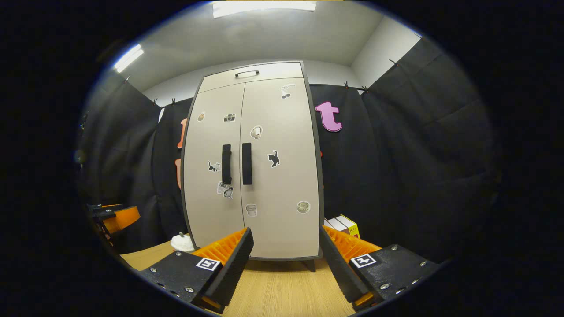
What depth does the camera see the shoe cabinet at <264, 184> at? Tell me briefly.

Around 0.444 m.

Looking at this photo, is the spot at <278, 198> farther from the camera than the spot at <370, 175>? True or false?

False

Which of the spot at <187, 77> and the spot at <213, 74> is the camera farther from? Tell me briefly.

The spot at <187, 77>, by depth.

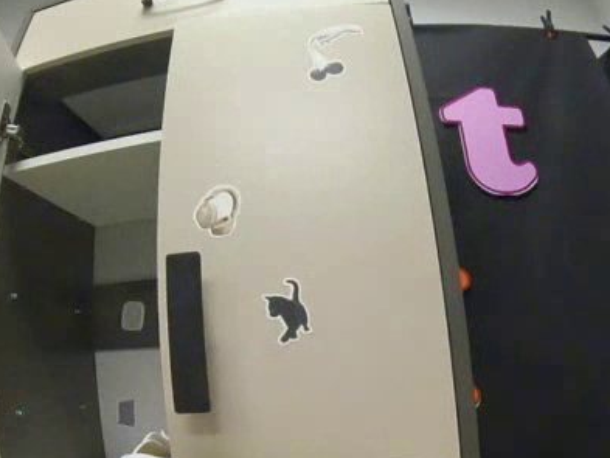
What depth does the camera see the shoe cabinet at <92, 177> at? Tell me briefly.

Around 0.632 m.

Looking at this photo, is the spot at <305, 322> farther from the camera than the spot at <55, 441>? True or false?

False

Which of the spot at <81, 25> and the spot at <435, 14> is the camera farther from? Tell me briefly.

The spot at <435, 14>, by depth.

